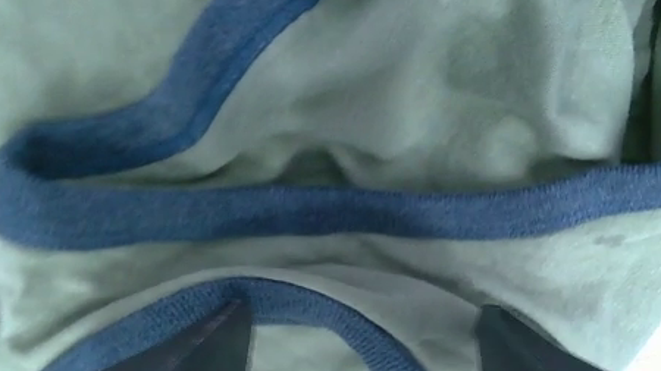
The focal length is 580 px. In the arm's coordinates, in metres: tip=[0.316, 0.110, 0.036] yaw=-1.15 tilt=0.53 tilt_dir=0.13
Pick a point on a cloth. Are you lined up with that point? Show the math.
Cloth: at (157, 126)
Where the gripper would land: (360, 319)
Offset right in the picture ≈ -0.046 m
Offset up in the picture ≈ 0.049 m
Picture right, in the arm's axes = (cos(yaw), sin(yaw)) = (cos(-1.15), sin(-1.15)) = (0.408, -0.913)
Picture up, in the arm's axes = (-sin(yaw), cos(yaw)) = (0.913, 0.408)
Move = offset right × picture right + offset up × picture up = -0.046 × (0.408, -0.913) + 0.049 × (0.913, 0.408) = (0.026, 0.062) m
New position = tip + move = (0.316, 0.110) + (0.026, 0.062) = (0.342, 0.172) m
Length of the move = √(0.026² + 0.062²) = 0.067 m
Lined up (within 0.02 m)? 0.067 ≥ 0.02, so no
